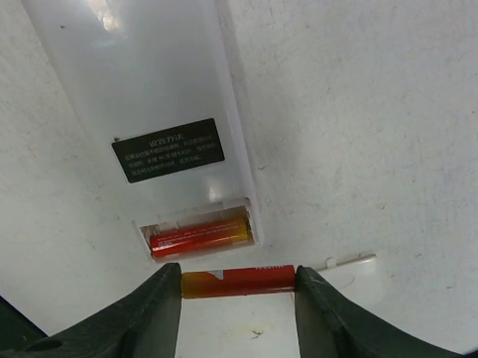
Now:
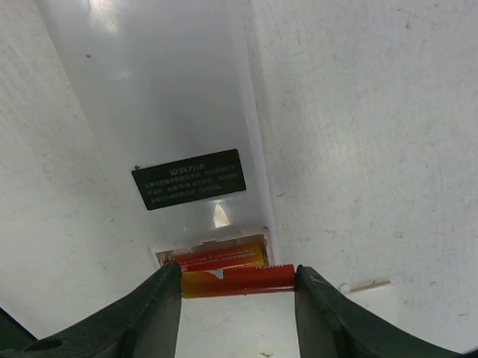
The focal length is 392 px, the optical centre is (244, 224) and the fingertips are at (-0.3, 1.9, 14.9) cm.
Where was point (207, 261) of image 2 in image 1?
[192, 235]
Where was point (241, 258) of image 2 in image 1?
[225, 231]
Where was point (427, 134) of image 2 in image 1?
[403, 102]
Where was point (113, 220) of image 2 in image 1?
[98, 197]
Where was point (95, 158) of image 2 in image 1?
[77, 134]
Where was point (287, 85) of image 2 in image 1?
[261, 56]
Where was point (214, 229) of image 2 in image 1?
[196, 201]
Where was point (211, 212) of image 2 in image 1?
[192, 184]
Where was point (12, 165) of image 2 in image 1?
out of view
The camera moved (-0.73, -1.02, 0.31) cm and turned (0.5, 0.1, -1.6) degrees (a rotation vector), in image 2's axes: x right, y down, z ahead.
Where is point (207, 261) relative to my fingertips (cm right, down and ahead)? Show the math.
Match in image 1: (192, 235)
Lens distortion: small
Without the rotation = (192, 235) rotated by (-0.5, -0.1, 1.6) degrees = (191, 237)
Parallax in y = 237 − 261 = -24 px
Pixels from centre = 237 − 224 = 13 px
Depth = (focal length × move down − pixels from centre × move ahead) ÷ parallax = (392 × (-1.02) − 13 × 0.31) ÷ (-24) = (-399.84 − 4.03) ÷ (-24) = -403.87 ÷ (-24) = 16.8 cm
Right of the camera = (x − centre x) × depth ÷ focal length = (207 − 244) × 16.8 ÷ 392 = -1.6 cm
Down from the camera = (y − centre y) × depth ÷ focal length = (261 − 224) × 16.8 ÷ 392 = 1.6 cm
From the fingertips = (right, down, depth) − fingertips = (-1.6, 1.6, 16.8) − (-0.3, 1.9, 14.9) = (-1.3, -0.3, 1.9) cm
Is that point where the fingertips would close? maybe
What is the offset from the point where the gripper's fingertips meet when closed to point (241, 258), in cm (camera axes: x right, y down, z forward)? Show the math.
Match in image 1: (225, 231)
Lens distortion: small
Without the rotation = (225, 231) rotated by (-0.5, -0.1, 1.6) degrees = (224, 234)
Parallax in y = 234 − 258 = -24 px
Pixels from centre = 234 − 224 = 10 px
Depth = (focal length × move down − pixels from centre × move ahead) ÷ parallax = (392 × (-1.02) − 10 × 0.31) ÷ (-24) = (-399.84 − 3.1) ÷ (-24) = -402.94 ÷ (-24) = 16.8 cm
Right of the camera = (x − centre x) × depth ÷ focal length = (241 − 244) × 16.8 ÷ 392 = -0.1 cm
Down from the camera = (y − centre y) × depth ÷ focal length = (258 − 224) × 16.8 ÷ 392 = 1.5 cm
From the fingertips = (right, down, depth) − fingertips = (-0.1, 1.5, 16.8) − (-0.3, 1.9, 14.9) = (0.2, -0.4, 1.9) cm
Is that point where the fingertips would close? no
